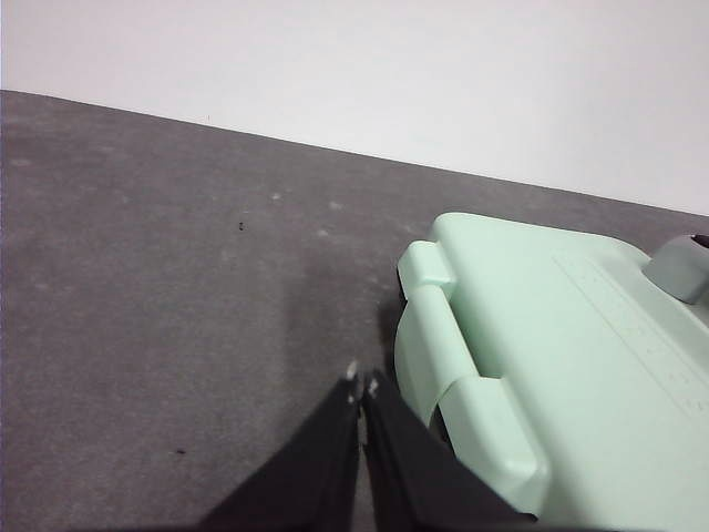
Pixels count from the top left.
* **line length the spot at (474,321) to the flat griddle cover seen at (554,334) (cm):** 3.8
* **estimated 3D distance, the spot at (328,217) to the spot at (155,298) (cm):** 21.0
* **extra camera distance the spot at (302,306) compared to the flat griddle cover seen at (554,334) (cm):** 12.3
